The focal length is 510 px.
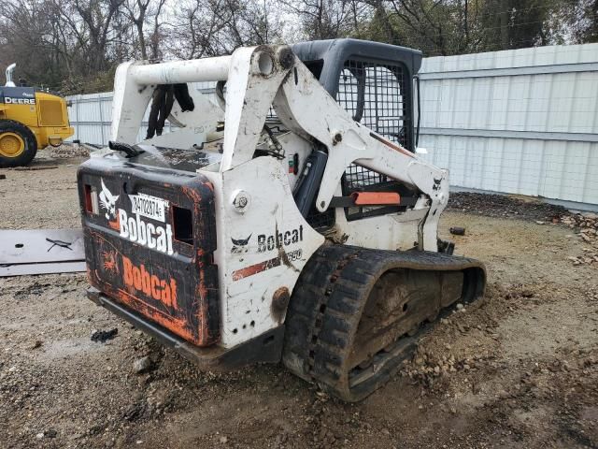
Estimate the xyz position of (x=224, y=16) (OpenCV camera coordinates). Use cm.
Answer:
(-325, -909, 2230)

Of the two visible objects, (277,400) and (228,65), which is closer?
(228,65)

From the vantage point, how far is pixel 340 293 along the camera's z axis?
275 centimetres

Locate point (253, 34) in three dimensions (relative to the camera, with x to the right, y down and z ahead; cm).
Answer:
(-195, -818, 2194)

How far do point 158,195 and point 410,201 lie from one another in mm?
1927

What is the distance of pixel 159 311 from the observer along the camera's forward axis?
109 inches

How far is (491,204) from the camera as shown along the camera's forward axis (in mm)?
8344

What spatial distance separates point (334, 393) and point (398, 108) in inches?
82.9

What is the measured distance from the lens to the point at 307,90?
268 cm

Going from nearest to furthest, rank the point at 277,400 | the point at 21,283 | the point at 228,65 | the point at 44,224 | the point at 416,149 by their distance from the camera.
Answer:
the point at 228,65 < the point at 277,400 < the point at 416,149 < the point at 21,283 < the point at 44,224

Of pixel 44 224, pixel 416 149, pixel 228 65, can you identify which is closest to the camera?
pixel 228 65

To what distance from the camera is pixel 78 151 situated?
758 inches

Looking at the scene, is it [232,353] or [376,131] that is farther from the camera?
[376,131]

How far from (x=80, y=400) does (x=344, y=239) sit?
1904 millimetres

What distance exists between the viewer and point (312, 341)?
277 cm

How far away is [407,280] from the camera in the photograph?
3.32m

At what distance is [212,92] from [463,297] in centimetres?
890

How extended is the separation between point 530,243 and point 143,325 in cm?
527

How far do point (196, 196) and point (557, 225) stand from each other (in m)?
6.49

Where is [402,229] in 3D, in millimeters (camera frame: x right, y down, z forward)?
(775, 39, 3826)

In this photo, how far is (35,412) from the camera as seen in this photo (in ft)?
9.83

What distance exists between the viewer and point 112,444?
8.96 ft

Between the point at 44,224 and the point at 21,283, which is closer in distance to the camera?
the point at 21,283
